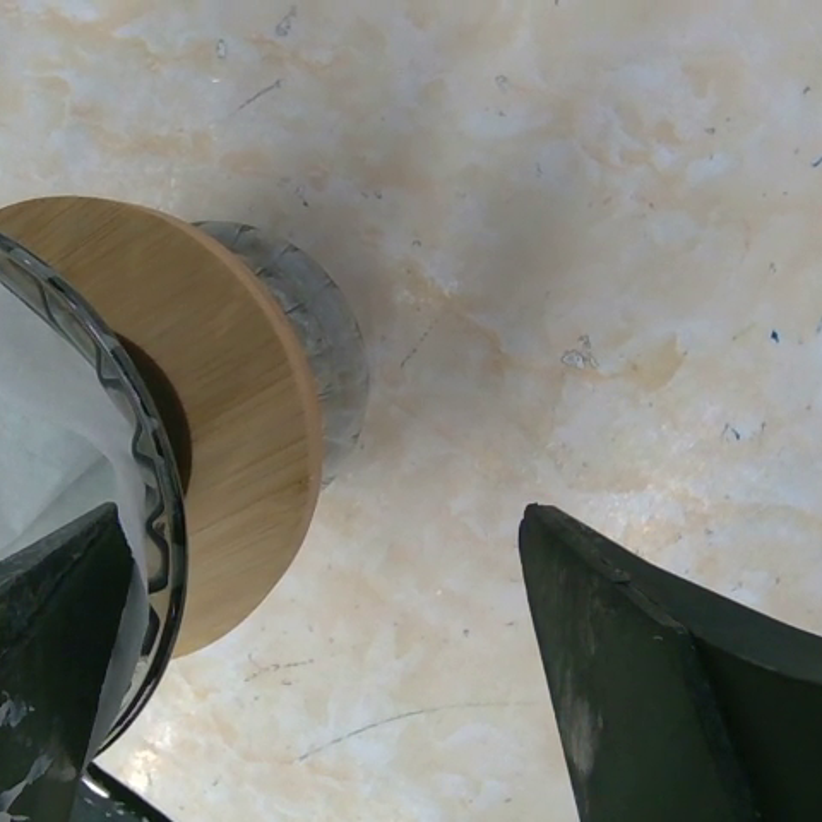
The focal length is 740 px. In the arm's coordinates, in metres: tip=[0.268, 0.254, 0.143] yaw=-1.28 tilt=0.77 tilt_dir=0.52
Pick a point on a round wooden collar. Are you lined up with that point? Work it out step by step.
Round wooden collar: at (180, 298)
Going straight down, the gripper lands at: (413, 430)
Offset right in the image: about -0.039 m
Offset up in the image: about 0.044 m
Image right, in the arm's axes = (cos(yaw), sin(yaw)) = (cos(-1.28), sin(-1.28)) = (0.287, -0.958)
Image up, in the arm's axes = (-sin(yaw), cos(yaw)) = (0.958, 0.287)
Move = offset right * image right + offset up * image up = -0.039 * (0.287, -0.958) + 0.044 * (0.958, 0.287) = (0.031, 0.050) m
Goal = tip + move = (0.268, 0.254) + (0.031, 0.050) = (0.299, 0.304) m
Distance to move = sqrt(0.031^2 + 0.050^2) = 0.059 m
Lined up (within 0.02 m)? 0.059 >= 0.02, so no
